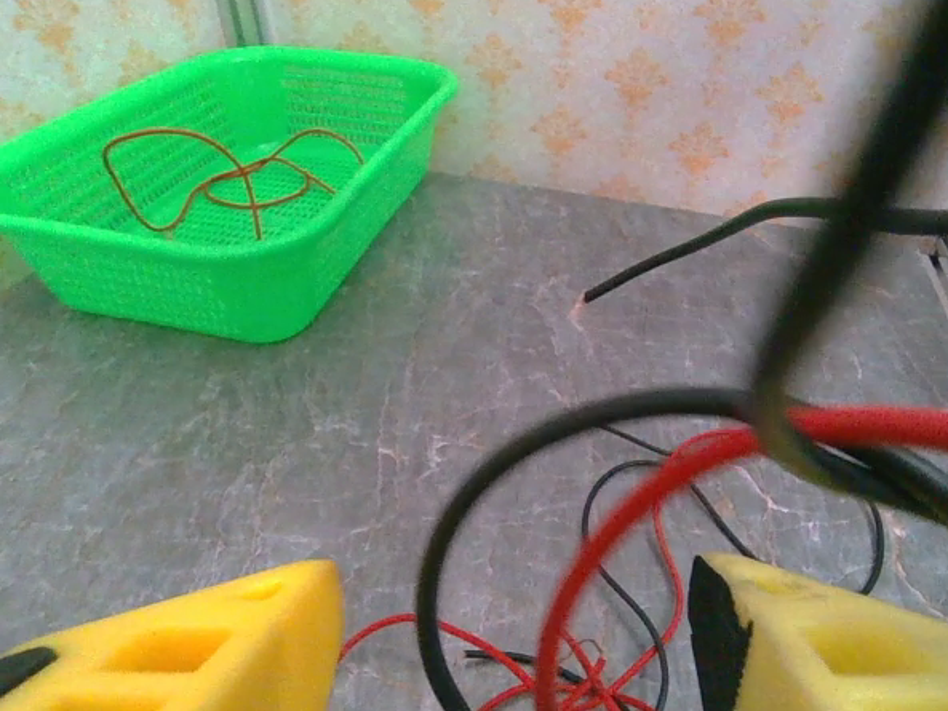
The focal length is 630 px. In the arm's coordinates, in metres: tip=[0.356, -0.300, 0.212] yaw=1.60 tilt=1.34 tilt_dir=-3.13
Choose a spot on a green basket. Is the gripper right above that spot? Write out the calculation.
Green basket: pixel (211, 280)
Where the gripper would land: below the picture
Offset right in the picture ≈ -0.172 m
Offset up in the picture ≈ 0.264 m
Picture right, in the arm's axes = (cos(yaw), sin(yaw)) = (cos(1.60), sin(1.60)) = (-0.029, 1.000)
Picture up, in the arm's axes = (-sin(yaw), cos(yaw)) = (-1.000, -0.029)
Move = offset right · picture right + offset up · picture up = -0.172 · (-0.029, 1.000) + 0.264 · (-1.000, -0.029) = (-0.259, -0.180) m
New position = tip + move = (0.356, -0.300) + (-0.259, -0.180) = (0.097, -0.480) m
Distance to move = √((-0.259)² + (-0.180)²) = 0.315 m
Lined up (within 0.02 m)? 0.315 ≥ 0.02, so no
